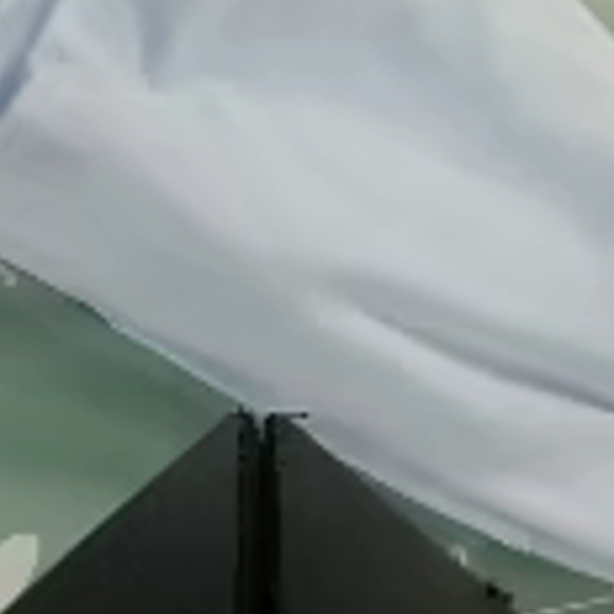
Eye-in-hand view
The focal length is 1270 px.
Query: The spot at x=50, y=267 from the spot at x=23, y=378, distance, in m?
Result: Close to 0.029 m.
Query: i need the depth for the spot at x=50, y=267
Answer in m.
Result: Close to 0.323 m.
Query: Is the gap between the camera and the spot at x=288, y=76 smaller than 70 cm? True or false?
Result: True
